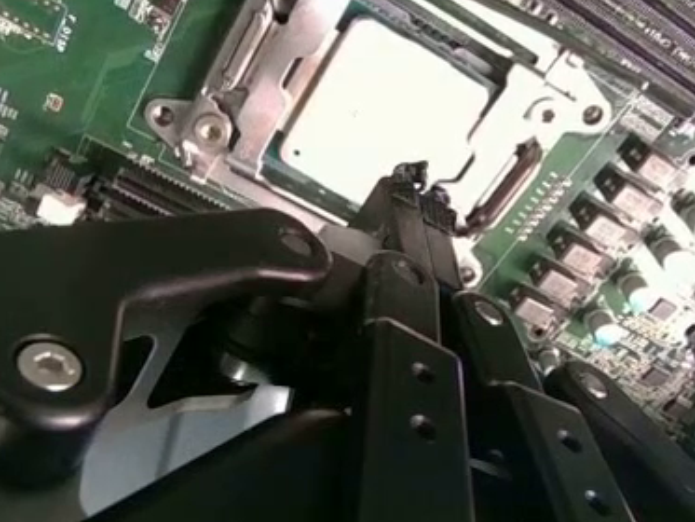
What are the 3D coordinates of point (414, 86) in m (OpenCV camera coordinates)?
(0.016, -0.042, 0.177)

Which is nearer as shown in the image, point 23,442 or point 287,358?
point 23,442

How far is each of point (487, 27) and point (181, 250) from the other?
4.32 inches

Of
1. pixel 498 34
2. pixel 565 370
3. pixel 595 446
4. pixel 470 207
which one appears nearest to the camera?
pixel 595 446

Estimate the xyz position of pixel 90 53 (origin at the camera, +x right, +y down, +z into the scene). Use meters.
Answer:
(-0.063, -0.051, 0.180)

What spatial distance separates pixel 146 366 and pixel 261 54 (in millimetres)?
101

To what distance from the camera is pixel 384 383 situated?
8.8cm

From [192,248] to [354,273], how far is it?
3.2 cm

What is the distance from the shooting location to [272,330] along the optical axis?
109mm

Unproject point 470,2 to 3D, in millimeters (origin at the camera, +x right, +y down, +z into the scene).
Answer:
(29, -61, 173)

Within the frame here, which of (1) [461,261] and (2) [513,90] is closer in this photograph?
(2) [513,90]

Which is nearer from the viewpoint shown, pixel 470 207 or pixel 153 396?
pixel 153 396

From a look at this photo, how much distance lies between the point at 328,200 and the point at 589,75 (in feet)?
0.24

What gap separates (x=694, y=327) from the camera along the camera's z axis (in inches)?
8.78

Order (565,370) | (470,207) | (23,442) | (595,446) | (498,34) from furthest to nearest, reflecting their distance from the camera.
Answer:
(470,207), (498,34), (565,370), (595,446), (23,442)

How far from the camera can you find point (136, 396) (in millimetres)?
95

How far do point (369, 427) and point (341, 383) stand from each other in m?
0.02

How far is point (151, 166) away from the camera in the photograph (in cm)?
19.6

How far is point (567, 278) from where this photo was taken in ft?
0.68

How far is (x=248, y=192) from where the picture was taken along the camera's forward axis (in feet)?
0.65

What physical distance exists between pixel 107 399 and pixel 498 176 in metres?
0.14

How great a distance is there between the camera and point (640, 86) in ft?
0.61

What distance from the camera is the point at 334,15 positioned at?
16.8 centimetres
